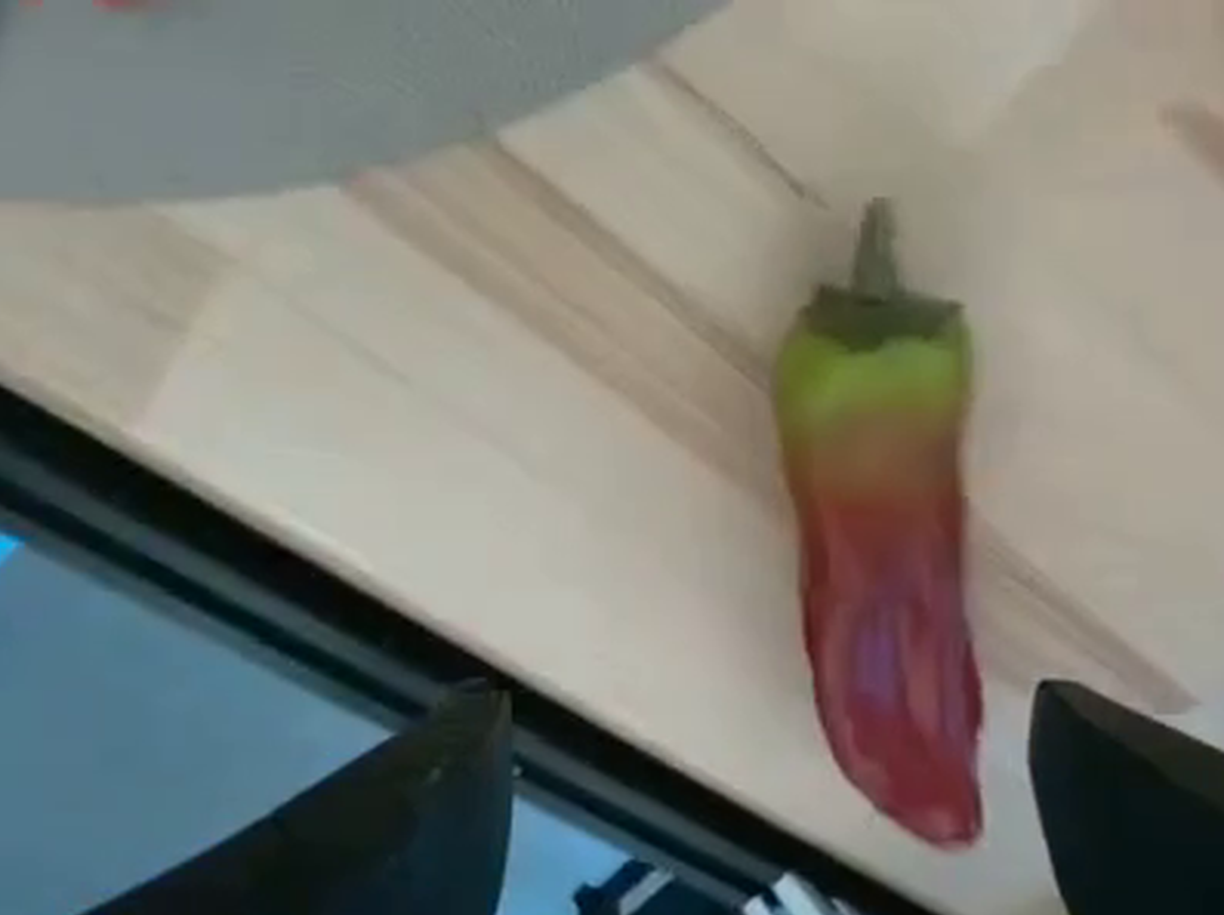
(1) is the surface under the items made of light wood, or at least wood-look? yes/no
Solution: Yes, light wood grain.
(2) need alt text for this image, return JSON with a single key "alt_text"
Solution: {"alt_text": "Wrist camera view of a red and green pepper on a light wooden table, with dark gripper fingers at the bottom and part of a gray round object at the top left."}
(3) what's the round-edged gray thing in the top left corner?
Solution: It looks like part of a gray plate or similar flat round item, cut off by the frame.
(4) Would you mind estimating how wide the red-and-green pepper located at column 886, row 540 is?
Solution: Approx. 30 millimeters.
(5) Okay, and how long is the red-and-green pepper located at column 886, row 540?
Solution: Approx. 122 millimeters.
